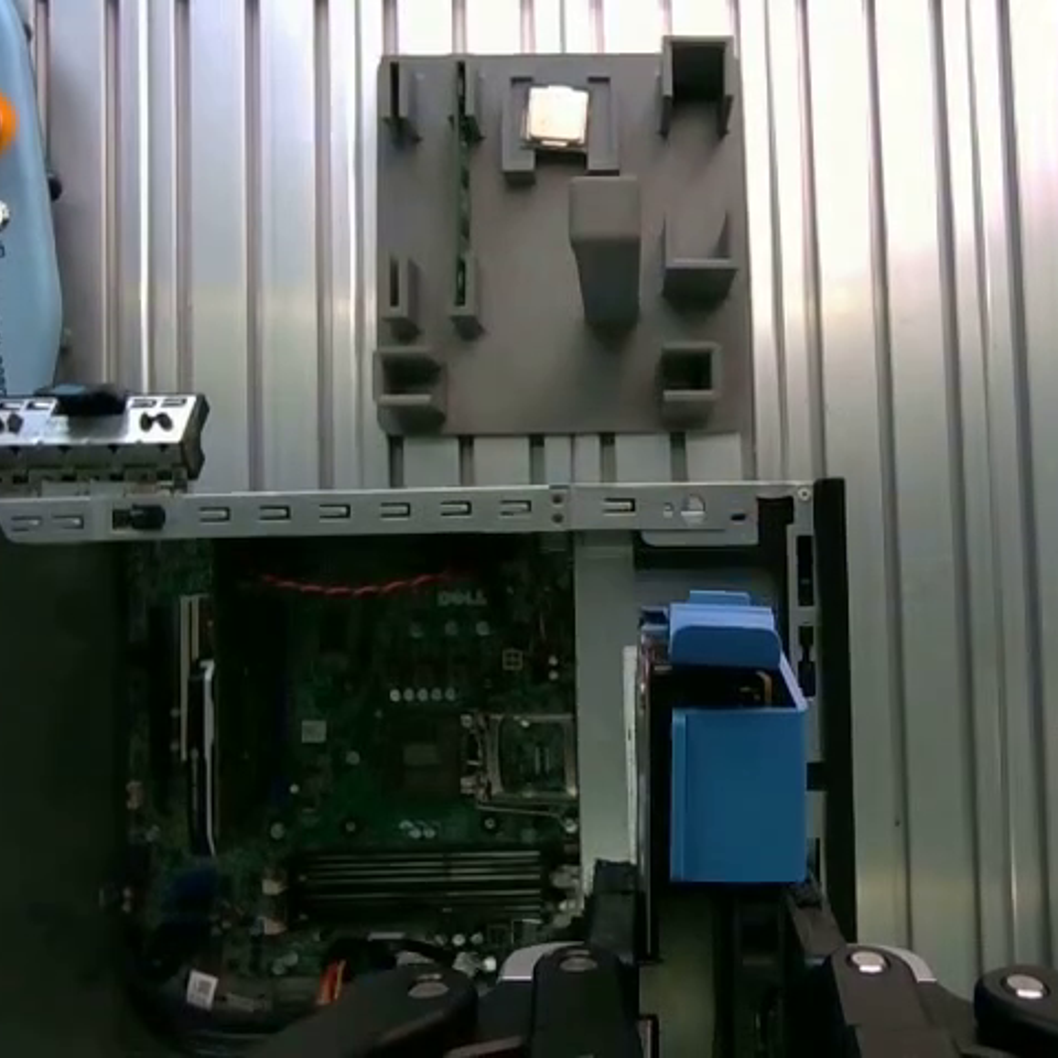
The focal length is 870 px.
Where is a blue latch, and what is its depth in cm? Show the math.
Position in the image: (735, 754)
Endpoints: (671, 738), (805, 738)
Span in the image = 805 - 671 = 134 px
True span ≈ 2.0 cm
Distance = focal length × true span / span in the image = 870 × 2.0 / 134 = 13.0 cm
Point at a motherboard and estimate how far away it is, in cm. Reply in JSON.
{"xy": [353, 706], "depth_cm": 46.7}
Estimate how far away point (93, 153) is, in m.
0.492
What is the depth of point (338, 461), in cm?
48.6
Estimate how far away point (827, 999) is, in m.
0.106
